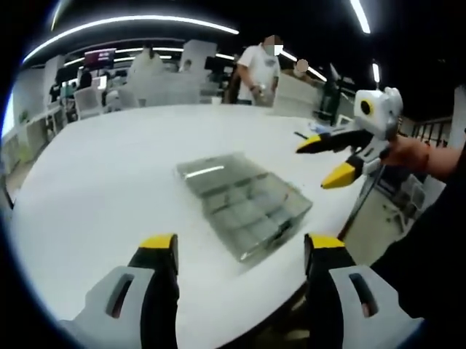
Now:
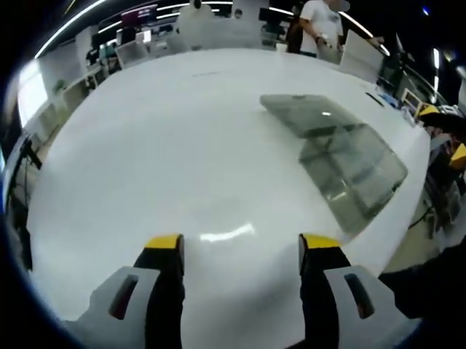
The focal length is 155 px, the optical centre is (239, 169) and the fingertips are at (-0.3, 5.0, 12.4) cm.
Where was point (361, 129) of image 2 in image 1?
[265, 178]
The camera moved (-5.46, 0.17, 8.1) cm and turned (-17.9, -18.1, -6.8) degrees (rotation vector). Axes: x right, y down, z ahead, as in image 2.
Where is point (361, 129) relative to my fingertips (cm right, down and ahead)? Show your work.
Same point in image 1: (265, 178)
Lens distortion: too large to triangulate
Depth by eye: about 19.9 cm
Right of the camera: about 21.1 cm
Down from the camera: about -6.9 cm
Offset = (right, down, depth) - fingertips = (21.1, -6.9, 19.9) - (-0.3, 5.0, 12.4) = (21.4, -11.9, 7.5) cm
Is that point where the fingertips would close? no
